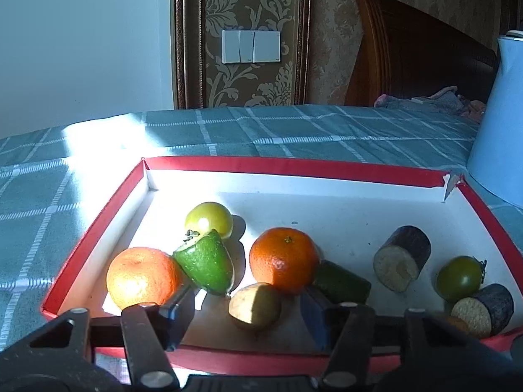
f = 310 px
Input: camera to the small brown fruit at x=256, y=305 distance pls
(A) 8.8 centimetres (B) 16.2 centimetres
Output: B
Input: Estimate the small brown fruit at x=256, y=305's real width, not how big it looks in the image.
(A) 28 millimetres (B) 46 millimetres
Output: A
